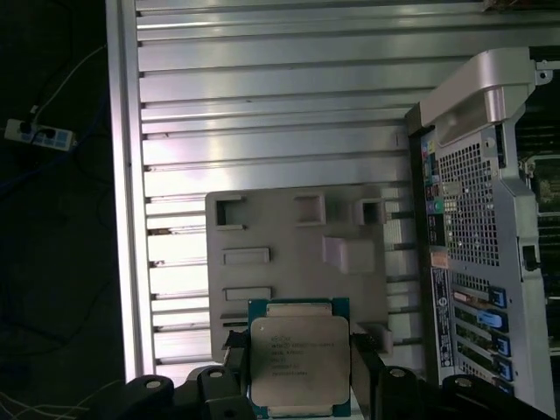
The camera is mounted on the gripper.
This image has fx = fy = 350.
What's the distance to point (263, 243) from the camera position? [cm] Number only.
42.3
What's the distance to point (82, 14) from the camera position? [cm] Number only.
124.8
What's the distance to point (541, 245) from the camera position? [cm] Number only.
42.0
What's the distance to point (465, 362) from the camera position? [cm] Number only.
38.9
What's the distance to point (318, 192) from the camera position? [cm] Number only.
39.1
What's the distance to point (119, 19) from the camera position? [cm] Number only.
43.3
